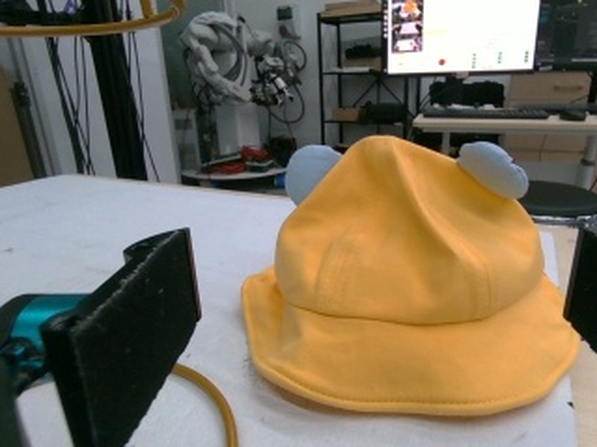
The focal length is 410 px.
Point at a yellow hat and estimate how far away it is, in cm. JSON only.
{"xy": [409, 280], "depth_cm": 20.8}
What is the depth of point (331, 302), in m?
0.21
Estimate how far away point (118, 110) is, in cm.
139.4
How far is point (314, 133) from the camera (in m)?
3.61
